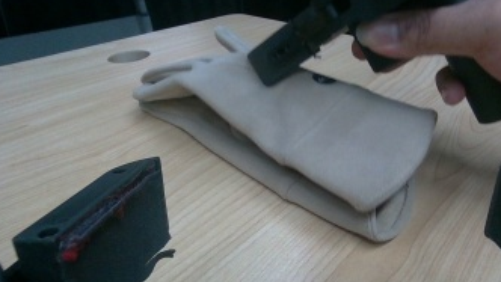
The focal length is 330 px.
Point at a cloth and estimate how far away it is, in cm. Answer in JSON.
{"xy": [328, 141], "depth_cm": 17.9}
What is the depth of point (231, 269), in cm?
15.3
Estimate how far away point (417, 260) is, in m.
0.16
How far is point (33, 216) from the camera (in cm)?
18.2
